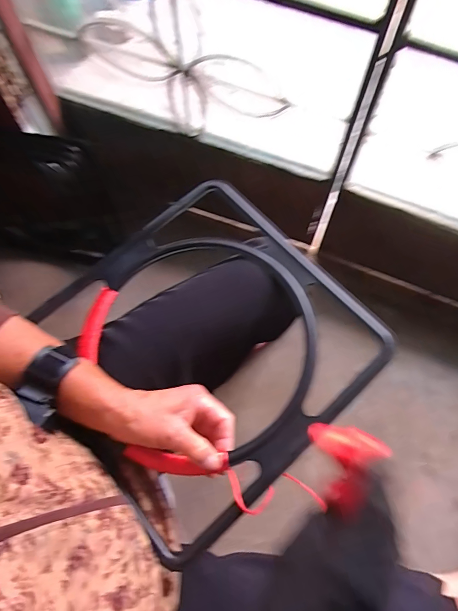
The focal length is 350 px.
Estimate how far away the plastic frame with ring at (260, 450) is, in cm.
41.8
